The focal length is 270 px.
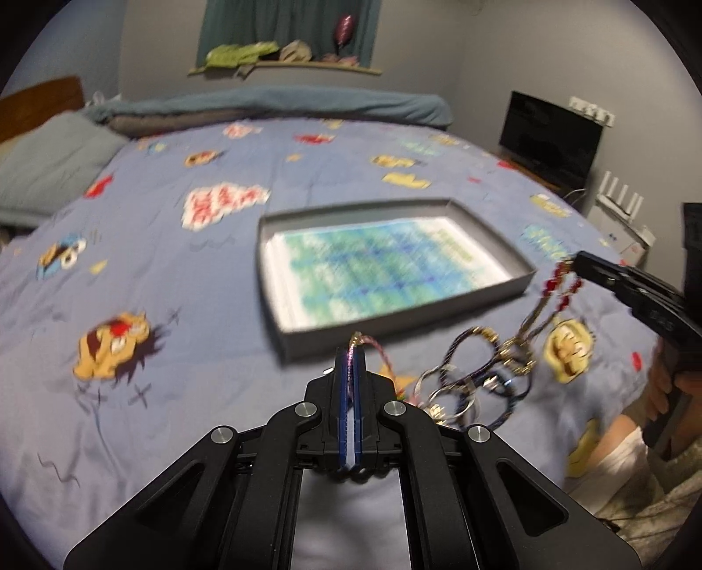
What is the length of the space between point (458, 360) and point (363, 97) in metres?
1.268

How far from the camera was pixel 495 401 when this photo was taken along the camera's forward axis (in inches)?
7.96

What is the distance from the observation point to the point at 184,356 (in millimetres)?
194

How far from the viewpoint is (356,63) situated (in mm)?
1789

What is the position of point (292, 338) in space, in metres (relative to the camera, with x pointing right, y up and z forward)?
(-0.043, -0.035, 0.192)

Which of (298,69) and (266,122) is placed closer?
(266,122)

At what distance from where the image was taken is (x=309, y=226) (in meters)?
0.347

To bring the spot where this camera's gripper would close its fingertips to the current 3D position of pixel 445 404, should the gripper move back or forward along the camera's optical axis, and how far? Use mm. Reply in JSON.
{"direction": "forward", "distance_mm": 73}

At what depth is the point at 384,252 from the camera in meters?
0.330

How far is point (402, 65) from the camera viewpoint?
70.98 inches

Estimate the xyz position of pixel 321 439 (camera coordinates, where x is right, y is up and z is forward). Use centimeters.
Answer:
(-0.9, -4.4, 7.0)

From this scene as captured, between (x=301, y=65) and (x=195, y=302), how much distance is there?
2333mm

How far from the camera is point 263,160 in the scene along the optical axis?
22.04 inches

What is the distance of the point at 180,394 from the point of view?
16.7cm

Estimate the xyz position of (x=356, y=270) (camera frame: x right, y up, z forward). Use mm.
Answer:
(6, 22, 299)

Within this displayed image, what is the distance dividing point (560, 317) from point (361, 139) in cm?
76.6

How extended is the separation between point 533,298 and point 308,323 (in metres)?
0.270

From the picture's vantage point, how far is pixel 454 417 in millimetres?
193

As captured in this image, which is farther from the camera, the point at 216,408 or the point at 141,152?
the point at 141,152

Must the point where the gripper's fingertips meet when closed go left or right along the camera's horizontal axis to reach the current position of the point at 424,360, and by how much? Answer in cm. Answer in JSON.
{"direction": "right", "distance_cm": 6.4}

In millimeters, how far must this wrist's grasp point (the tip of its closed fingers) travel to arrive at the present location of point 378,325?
87

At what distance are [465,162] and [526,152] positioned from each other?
1.048 m

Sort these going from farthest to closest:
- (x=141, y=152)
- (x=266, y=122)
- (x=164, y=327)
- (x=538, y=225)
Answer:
(x=266, y=122), (x=141, y=152), (x=538, y=225), (x=164, y=327)

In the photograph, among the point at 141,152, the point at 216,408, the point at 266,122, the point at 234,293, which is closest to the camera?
the point at 216,408

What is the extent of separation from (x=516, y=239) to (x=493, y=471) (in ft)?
1.494

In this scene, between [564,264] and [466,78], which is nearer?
[564,264]

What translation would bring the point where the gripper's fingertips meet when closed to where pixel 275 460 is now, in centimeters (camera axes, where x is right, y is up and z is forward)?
(-1.9, -0.8, -7.4)
